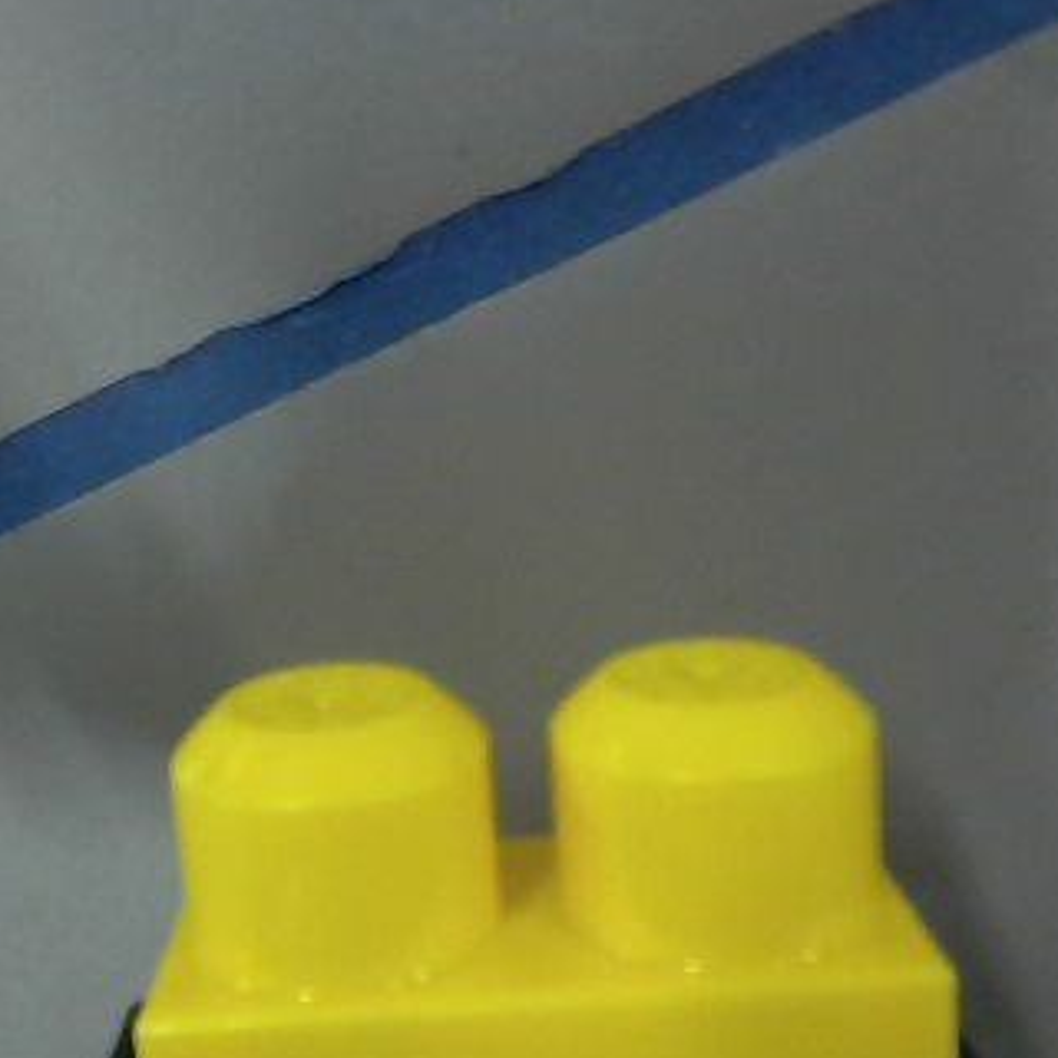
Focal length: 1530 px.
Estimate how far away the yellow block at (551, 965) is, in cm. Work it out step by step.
Actual size ≈ 6.2 cm
Edge pixels: (163, 965), (950, 965)
Size in the image = 950 - 163 = 787 px
Distance from the camera = focal length × actual size / size in the image = 1530 × 6.2 / 787 = 12.1 cm
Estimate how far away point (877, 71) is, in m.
0.16
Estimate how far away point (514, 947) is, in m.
0.12
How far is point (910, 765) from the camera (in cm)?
17.8
